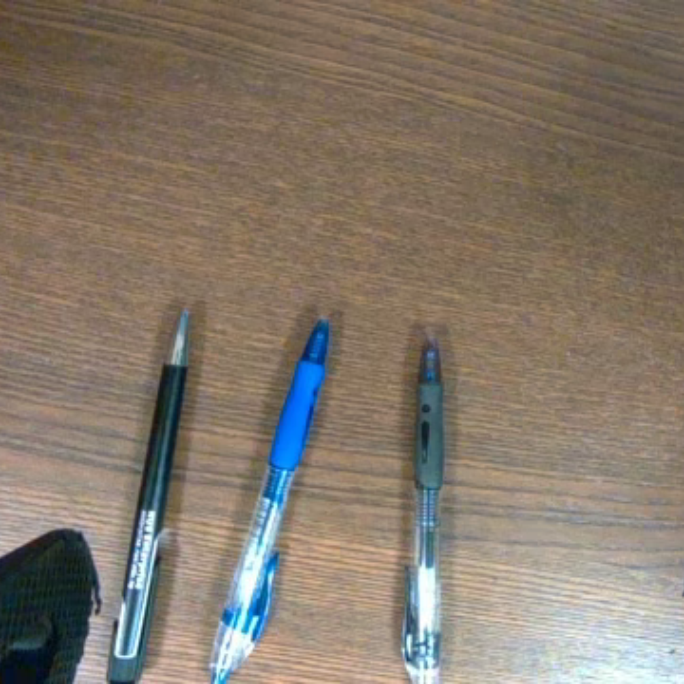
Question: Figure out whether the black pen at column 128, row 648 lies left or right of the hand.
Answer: It's left for the black pen at column 128, row 648.

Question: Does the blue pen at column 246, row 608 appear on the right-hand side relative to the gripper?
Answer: No.

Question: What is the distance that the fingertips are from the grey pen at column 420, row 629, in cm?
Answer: Something like 15.7 cm.

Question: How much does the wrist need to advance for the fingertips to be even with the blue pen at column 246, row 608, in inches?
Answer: That'd be 3.5 in.

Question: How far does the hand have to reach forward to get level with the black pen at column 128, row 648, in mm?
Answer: About 78 mm, forward only.

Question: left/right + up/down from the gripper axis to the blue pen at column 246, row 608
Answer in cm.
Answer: Go 5.7 cm to the left and 11.5 cm down.

